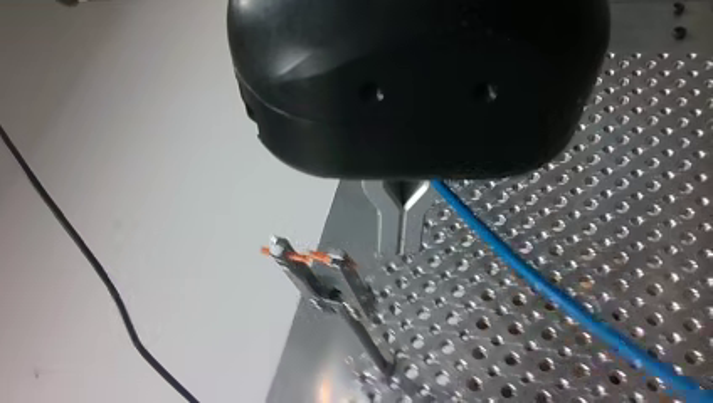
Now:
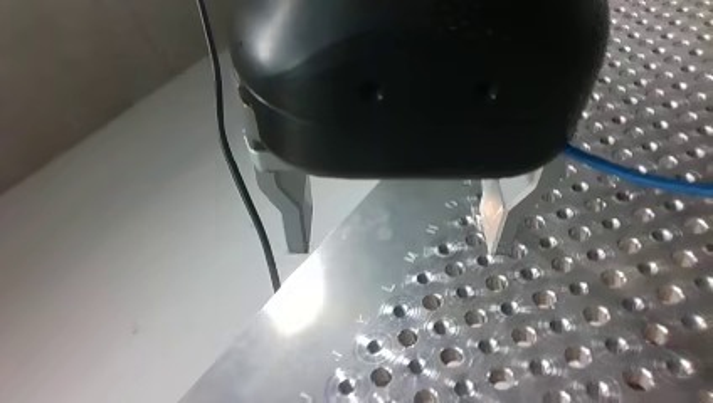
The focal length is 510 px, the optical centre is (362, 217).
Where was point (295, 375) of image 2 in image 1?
out of view
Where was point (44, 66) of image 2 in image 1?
out of view
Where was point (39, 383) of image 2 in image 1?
out of view
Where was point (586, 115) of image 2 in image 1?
[427, 246]
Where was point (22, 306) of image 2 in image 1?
out of view
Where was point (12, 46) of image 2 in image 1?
out of view
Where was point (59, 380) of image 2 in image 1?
out of view
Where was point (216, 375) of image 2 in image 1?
out of view
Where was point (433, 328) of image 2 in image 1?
out of view
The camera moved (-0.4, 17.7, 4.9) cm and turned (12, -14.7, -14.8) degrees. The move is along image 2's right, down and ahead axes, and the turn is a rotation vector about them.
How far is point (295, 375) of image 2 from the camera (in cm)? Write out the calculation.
In image 1: out of view, so can't triangulate
Depth ≈ 20.9 cm
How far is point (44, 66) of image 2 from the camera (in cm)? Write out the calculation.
In image 1: out of view, so can't triangulate
Depth ≈ 184.4 cm
